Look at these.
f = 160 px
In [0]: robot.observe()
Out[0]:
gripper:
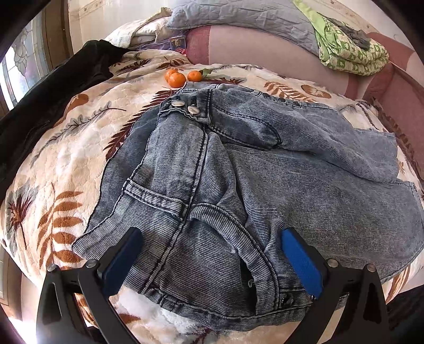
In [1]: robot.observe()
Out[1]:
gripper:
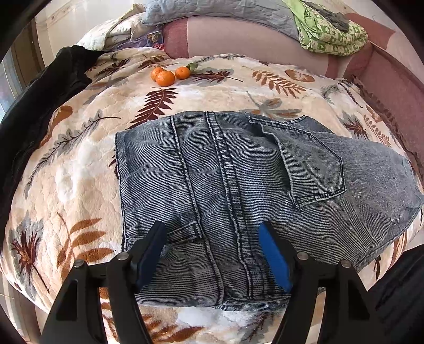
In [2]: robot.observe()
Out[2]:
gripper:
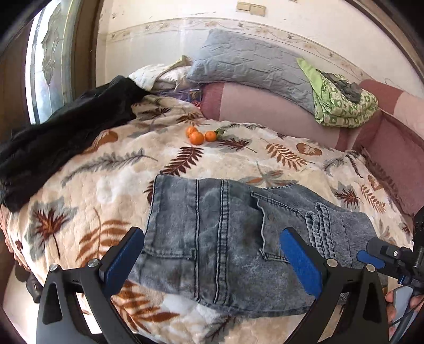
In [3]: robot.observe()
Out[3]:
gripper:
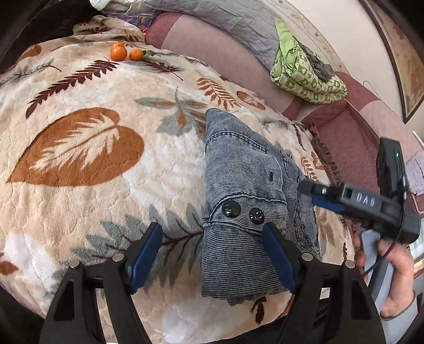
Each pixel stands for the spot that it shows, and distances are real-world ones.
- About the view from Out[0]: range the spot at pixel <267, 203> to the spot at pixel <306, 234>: 50 millimetres
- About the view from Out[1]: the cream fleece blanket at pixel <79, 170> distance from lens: 159 millimetres
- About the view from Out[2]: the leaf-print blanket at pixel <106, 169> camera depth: 292 millimetres
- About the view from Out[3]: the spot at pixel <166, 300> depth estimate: 101 millimetres
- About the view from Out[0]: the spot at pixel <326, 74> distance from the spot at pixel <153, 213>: 771 millimetres
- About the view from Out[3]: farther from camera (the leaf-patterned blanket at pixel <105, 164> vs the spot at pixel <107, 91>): the spot at pixel <107, 91>
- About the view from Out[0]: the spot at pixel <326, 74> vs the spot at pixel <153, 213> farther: the spot at pixel <326, 74>
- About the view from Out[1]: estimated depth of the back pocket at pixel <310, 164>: 141 millimetres
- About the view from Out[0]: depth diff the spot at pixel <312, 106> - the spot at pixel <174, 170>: 130 millimetres
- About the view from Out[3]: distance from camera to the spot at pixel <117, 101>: 180 millimetres
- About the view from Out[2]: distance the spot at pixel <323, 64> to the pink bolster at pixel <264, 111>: 620 millimetres
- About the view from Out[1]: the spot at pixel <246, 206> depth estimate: 116 millimetres
